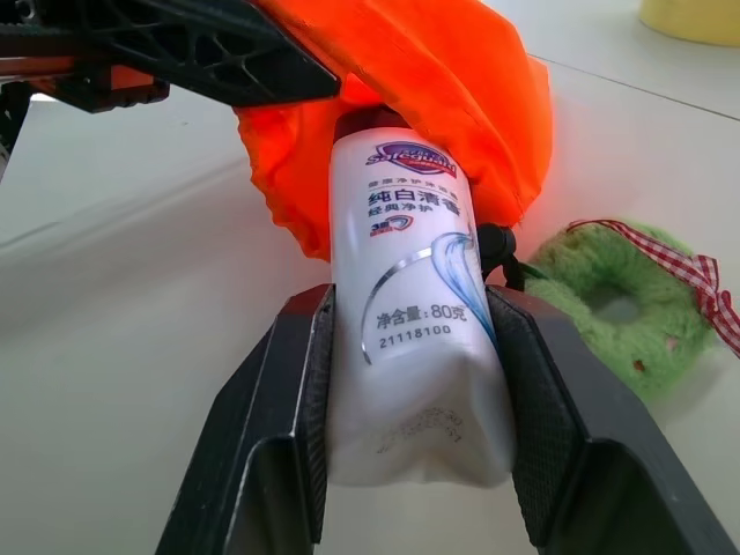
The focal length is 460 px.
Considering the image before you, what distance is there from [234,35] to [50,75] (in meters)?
0.062

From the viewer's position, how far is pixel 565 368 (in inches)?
2.44

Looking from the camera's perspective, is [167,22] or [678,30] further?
[678,30]

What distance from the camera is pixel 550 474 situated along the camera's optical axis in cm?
6.1

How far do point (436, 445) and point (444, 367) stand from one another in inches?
0.56

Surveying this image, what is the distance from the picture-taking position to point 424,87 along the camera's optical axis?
0.392 ft

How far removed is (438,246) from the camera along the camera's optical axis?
0.090 metres

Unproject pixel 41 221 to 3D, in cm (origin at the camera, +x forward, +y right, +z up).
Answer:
(28.1, -20.1, 3.4)

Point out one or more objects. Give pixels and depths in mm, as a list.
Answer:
- white tube [408,290]: 79 mm

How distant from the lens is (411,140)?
0.385 feet

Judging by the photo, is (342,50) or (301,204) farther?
(301,204)

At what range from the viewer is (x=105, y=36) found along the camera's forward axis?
123 millimetres

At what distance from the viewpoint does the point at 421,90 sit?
11.9cm

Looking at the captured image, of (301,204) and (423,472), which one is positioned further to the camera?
(301,204)

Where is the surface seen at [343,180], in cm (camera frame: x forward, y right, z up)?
(11.3, -0.5, 2.4)

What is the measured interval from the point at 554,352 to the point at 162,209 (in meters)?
0.252

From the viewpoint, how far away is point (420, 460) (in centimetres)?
7.5

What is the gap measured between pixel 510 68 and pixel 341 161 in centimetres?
6.3
